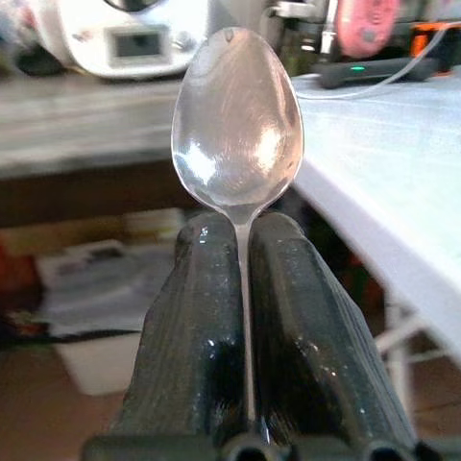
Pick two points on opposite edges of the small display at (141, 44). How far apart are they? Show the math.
Physical size ≈ 8.1 cm
Opposite edges: (115, 46), (159, 43)
Size in pixels = √((159 − 115)² + (46 − 43)²) = 44 px
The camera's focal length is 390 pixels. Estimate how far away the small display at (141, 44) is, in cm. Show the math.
Distance = focal length × physical size / size in pixels = 390 × 8.1 / 44 = 71.8 cm
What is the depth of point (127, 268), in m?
0.879
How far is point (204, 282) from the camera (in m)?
0.065
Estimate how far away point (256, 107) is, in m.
0.113
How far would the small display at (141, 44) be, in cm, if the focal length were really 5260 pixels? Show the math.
Distance = focal length × physical size / size in pixels = 5260 × 8.1 / 44 = 968.3 cm
